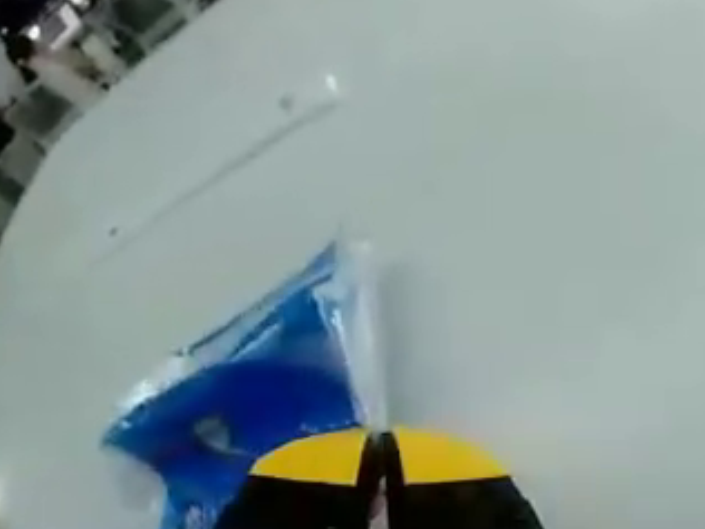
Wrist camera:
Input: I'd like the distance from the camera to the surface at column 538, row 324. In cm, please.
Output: About 16.2cm
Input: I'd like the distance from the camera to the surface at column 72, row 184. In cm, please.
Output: About 63.4cm
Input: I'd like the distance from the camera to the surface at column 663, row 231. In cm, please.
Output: About 15.0cm
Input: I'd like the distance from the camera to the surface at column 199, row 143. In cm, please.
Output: About 41.6cm
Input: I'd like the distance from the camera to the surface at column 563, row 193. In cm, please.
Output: About 18.3cm
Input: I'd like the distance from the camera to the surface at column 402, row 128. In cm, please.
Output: About 26.4cm
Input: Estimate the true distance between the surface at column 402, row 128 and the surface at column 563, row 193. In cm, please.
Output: About 11.2cm
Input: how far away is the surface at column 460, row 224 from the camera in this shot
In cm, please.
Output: About 20.6cm
